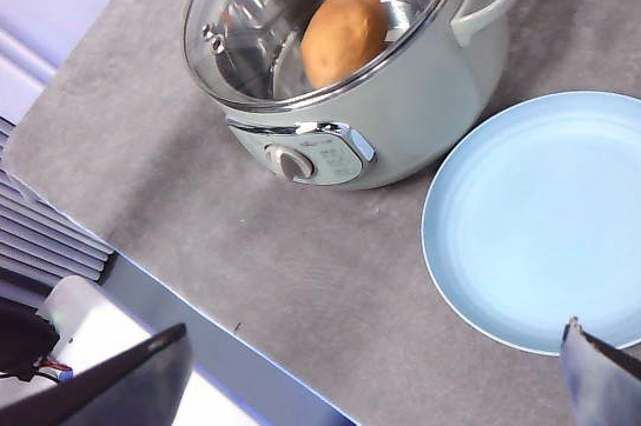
Measure how far the handle at pixel (x=467, y=25) sits above or below the gripper's centerline in the wrist view. I need it in cm. up by 7.5
up or down in the picture so the gripper points at the lid at pixel (x=246, y=20) up
How big is the gap between the gripper tips and the potato? I need it in cm. Just the number. 33.9
Tell me how much farther the gripper must advance to line up with the plate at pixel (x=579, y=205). I need it in cm. Just the number. 25.4
Is the target, the lid at pixel (x=246, y=20), left or right of where the fingers are? left
